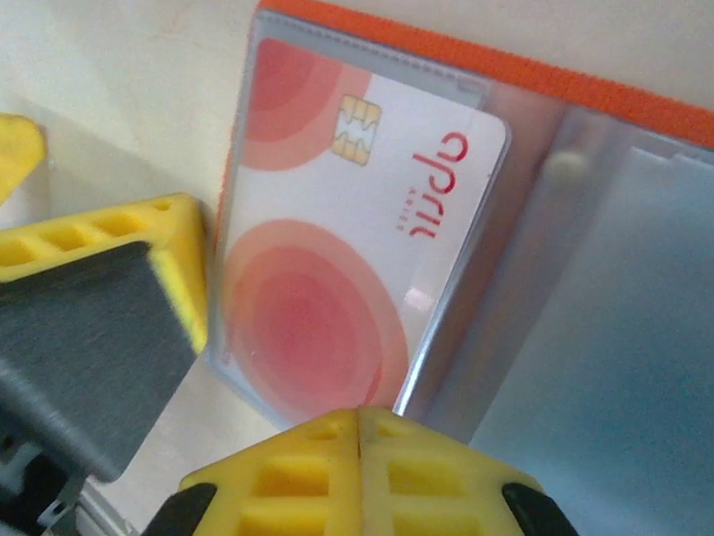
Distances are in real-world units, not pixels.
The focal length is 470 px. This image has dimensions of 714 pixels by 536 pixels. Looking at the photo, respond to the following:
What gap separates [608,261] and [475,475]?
1.57 inches

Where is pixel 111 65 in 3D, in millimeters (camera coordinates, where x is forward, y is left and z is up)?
(135, 73, 60)

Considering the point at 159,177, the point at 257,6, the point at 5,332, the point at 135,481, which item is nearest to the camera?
the point at 5,332

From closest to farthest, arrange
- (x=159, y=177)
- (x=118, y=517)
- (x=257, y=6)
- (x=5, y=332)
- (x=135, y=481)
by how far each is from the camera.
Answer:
(x=5, y=332) → (x=257, y=6) → (x=159, y=177) → (x=135, y=481) → (x=118, y=517)

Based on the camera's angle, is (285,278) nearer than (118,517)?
Yes

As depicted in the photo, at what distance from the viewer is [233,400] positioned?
14.7 centimetres

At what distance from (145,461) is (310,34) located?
18.2 centimetres

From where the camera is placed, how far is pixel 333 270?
0.332 feet

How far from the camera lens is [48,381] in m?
0.08

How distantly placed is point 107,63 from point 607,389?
0.15 meters

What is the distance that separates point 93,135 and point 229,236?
7.2cm

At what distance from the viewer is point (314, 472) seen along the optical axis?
0.237 feet

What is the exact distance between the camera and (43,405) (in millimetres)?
81

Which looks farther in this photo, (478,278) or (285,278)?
(285,278)

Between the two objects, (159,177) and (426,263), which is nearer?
(426,263)

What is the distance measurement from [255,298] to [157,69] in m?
0.07

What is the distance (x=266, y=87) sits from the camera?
99 millimetres

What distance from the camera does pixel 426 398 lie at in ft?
0.32

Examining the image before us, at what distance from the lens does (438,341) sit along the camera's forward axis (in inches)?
3.65

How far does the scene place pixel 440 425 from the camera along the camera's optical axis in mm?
99

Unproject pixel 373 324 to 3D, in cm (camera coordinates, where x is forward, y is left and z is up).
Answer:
(9.9, -0.4, -1.2)

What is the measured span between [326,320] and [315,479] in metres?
0.04

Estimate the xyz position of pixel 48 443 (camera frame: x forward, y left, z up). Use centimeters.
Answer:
(9.0, 6.1, -3.5)
